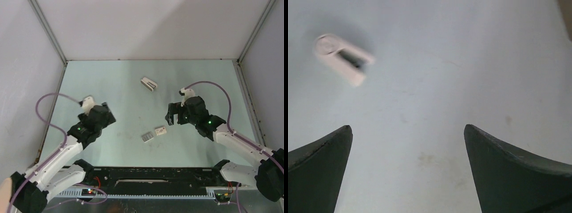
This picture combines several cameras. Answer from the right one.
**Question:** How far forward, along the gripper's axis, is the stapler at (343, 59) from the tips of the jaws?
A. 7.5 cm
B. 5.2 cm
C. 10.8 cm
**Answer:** C.

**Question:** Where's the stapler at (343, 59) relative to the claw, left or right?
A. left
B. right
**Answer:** A.

